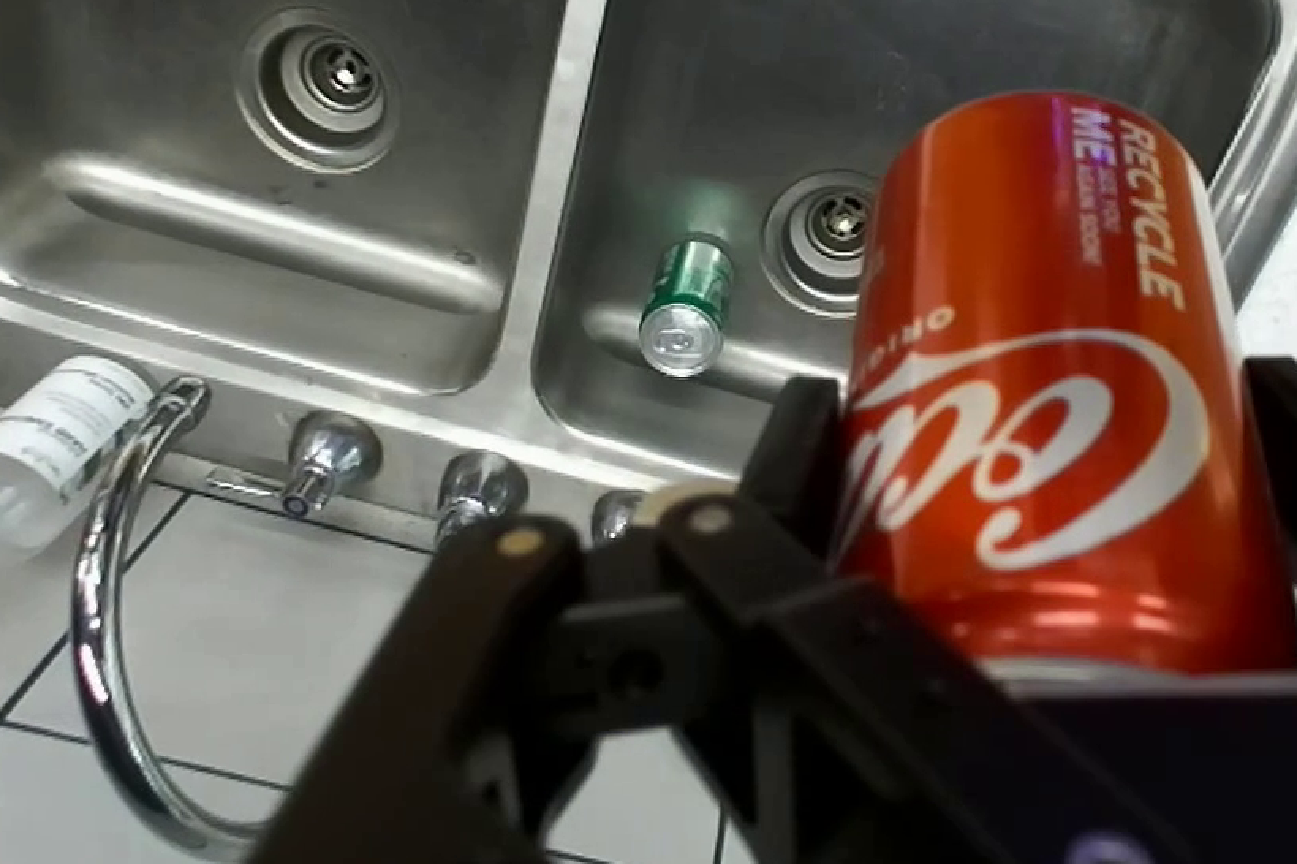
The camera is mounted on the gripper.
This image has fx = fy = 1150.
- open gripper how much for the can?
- Roughly 0.05m
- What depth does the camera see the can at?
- Roughly 0.14m
